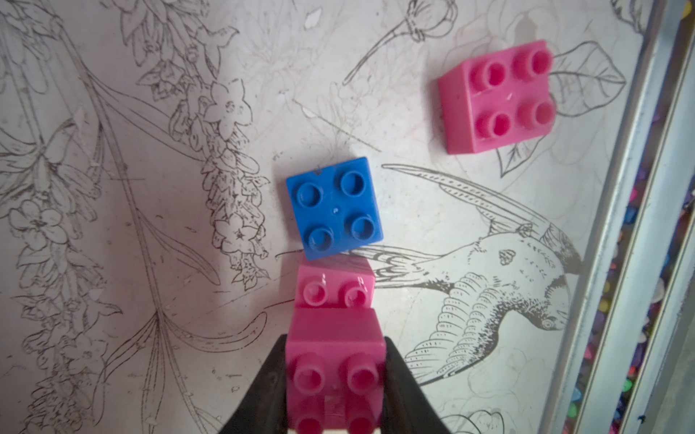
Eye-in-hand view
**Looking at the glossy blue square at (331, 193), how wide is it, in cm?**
3.1 centimetres.

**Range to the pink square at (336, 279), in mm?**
91 millimetres.

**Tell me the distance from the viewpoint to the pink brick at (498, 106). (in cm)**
9.0 centimetres.

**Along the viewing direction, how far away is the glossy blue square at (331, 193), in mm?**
92 millimetres.

